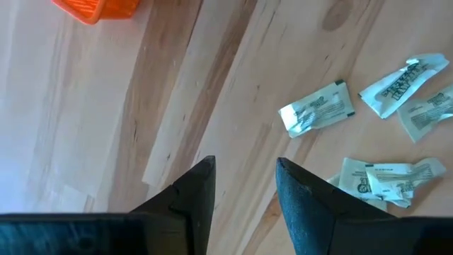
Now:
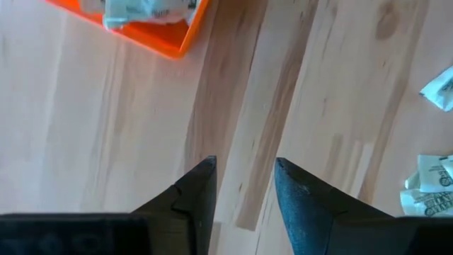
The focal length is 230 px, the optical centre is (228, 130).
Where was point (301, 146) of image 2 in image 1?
[229, 128]
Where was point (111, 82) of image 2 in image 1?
[61, 38]
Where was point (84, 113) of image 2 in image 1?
[38, 64]
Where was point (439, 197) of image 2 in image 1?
hidden
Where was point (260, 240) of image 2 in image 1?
hidden
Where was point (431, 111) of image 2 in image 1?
[367, 115]
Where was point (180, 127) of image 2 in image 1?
[120, 90]
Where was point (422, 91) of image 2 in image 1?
[361, 92]
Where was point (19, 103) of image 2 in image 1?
out of view
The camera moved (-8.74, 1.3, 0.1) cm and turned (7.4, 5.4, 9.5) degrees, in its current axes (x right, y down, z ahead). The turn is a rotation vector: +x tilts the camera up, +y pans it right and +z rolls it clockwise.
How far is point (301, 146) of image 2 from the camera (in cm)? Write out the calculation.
In image 1: (229, 128)
Lens distortion: small
With the camera's turn undone = (229, 128) rotated by (-7.4, -5.4, -9.5) degrees = (209, 159)
Shift in x = 209 - 301 = -92 px
Pixels from centre = 209 - 228 = -19 px
Depth = (focal length * move right - pixels from centre * move ahead) / shift = (230 * (-8.74) - (-19) * 0.1) / (-92) = (-2010.2 - (-1.9)) / (-92) = -2008.3 / (-92) = 21.8 cm
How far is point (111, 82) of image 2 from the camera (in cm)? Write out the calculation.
In image 1: (61, 38)
Lens distortion: small
With the camera's turn undone = (61, 38) rotated by (-7.4, -5.4, -9.5) degrees = (21, 96)
Shift in x = 21 - 111 = -90 px
Pixels from centre = 21 - 228 = -207 px
Depth = (focal length * move right - pixels from centre * move ahead) / shift = (230 * (-8.74) - (-207) * 0.1) / (-90) = (-2010.2 - (-20.7)) / (-90) = -1989.5 / (-90) = 22.1 cm
